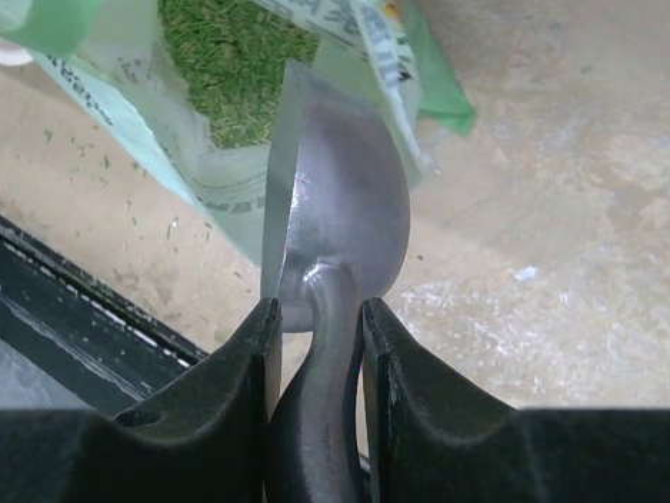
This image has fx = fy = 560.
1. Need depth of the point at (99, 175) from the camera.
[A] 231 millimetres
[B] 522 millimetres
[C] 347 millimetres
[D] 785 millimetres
B
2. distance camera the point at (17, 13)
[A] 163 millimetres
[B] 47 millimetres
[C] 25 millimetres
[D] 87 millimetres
A
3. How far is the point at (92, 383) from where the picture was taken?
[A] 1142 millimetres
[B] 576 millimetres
B
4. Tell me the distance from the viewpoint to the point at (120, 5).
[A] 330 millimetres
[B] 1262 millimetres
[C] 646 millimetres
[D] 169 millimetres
A
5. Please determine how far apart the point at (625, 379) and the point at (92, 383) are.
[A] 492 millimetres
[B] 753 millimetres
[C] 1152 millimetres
A
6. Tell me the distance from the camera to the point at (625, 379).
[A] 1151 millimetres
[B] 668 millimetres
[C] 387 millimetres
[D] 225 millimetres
C
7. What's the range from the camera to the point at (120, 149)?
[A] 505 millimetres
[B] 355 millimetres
A
